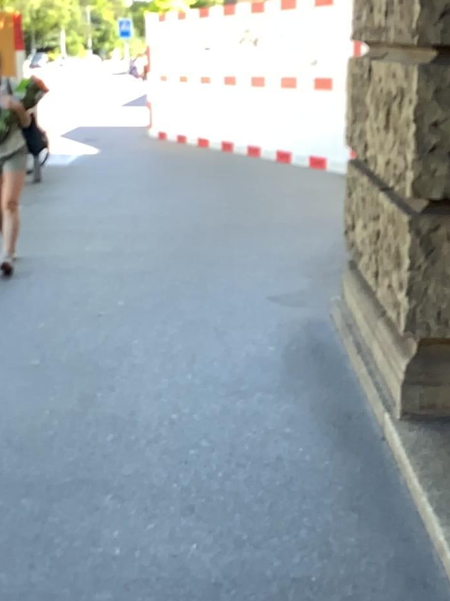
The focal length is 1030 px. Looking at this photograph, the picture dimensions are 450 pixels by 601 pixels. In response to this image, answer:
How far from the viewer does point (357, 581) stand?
9.06 ft

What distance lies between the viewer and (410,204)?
140 inches

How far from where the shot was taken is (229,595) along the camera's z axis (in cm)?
272

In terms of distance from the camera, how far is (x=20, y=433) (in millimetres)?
3943

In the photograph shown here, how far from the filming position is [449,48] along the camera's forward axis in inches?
134

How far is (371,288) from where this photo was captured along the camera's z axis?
181 inches

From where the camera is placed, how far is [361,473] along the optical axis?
347cm

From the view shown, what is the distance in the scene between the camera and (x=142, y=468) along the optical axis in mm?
3581
